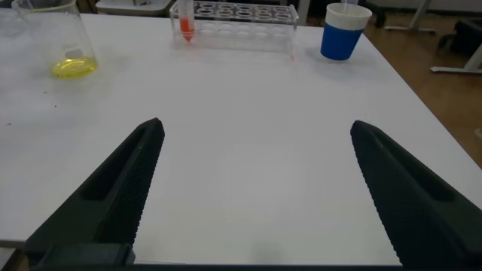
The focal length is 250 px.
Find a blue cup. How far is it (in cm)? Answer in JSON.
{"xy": [349, 16], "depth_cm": 41.1}
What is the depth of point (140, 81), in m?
0.406
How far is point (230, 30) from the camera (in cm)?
52.3
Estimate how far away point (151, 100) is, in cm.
37.1
